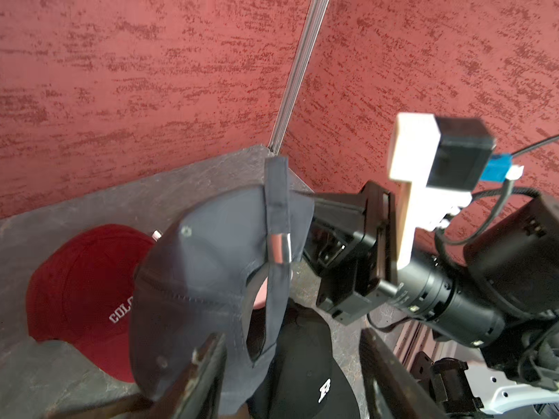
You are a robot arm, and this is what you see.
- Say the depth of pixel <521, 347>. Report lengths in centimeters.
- The camera is 16.9 cm from pixel <521, 347>.
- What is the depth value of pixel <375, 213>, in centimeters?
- Looks like 17.9 cm.
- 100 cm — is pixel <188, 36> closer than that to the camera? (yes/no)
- yes
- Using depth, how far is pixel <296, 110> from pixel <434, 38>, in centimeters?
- Somewhere around 43.4 cm.
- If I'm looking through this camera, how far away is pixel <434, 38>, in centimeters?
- Around 50.2 cm.
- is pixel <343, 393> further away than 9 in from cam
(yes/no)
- yes
